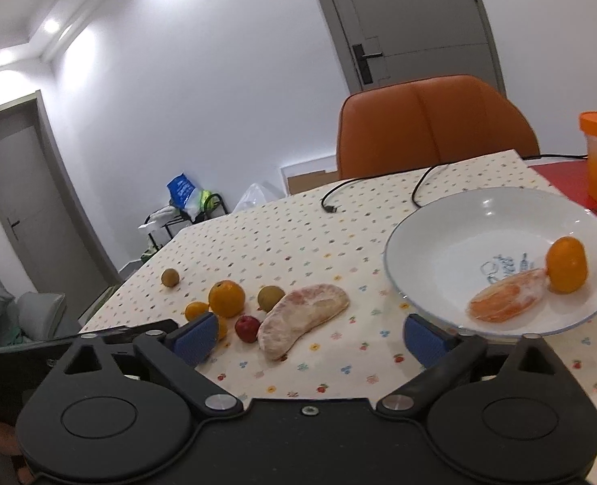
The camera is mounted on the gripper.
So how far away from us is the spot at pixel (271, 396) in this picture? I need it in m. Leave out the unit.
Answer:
0.196
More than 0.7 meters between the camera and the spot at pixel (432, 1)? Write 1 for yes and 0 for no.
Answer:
1
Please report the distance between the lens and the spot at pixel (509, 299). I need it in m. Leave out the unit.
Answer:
0.165
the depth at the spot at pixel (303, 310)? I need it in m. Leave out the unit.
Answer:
0.252
